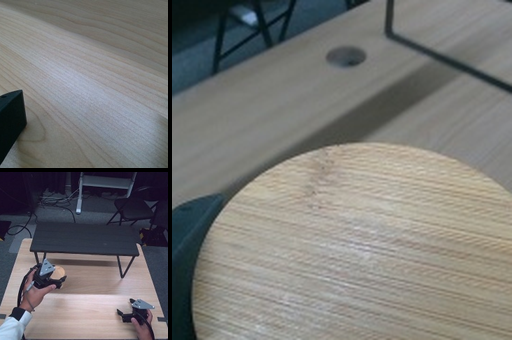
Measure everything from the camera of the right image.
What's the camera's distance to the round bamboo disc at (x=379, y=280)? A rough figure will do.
about 3 inches
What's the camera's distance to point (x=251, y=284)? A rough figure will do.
about 3 inches
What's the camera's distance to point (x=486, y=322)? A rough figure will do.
about 3 inches
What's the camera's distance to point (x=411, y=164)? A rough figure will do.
about 4 inches
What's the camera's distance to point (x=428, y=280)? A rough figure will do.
about 3 inches
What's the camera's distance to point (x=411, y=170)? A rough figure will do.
about 4 inches
